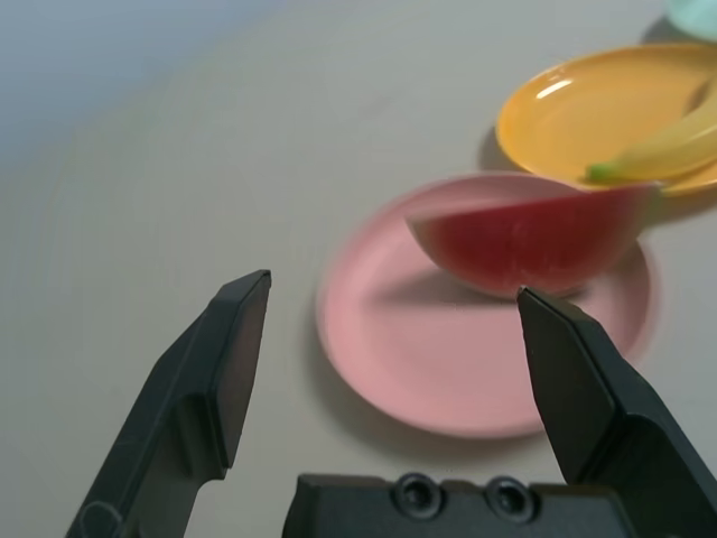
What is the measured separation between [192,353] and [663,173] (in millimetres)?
284

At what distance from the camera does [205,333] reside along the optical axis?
0.09 meters

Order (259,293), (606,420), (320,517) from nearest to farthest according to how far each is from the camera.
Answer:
(320,517)
(606,420)
(259,293)

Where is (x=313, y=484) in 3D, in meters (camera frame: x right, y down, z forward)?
(-0.006, 0.029, 0.061)

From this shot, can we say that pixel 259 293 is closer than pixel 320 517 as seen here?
No

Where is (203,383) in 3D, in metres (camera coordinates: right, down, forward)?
(-0.028, 0.020, 0.080)

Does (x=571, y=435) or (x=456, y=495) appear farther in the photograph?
(x=571, y=435)

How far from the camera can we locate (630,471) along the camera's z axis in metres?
0.08

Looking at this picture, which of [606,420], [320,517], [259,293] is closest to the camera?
[320,517]

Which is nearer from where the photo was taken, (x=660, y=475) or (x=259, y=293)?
(x=660, y=475)

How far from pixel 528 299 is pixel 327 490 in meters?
0.08

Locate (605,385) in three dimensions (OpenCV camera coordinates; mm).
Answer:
(47, 21, 83)

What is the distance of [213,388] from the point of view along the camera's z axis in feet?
0.26

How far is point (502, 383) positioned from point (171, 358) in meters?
0.18

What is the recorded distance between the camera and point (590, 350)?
0.297ft

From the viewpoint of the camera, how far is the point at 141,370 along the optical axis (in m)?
0.31

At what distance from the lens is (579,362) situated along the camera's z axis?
0.300ft

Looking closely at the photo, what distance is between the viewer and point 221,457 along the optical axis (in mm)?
89

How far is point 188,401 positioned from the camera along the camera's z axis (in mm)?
78

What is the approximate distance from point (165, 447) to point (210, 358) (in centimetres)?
1.8

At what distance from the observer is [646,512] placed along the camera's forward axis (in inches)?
2.98

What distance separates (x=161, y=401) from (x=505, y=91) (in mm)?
369
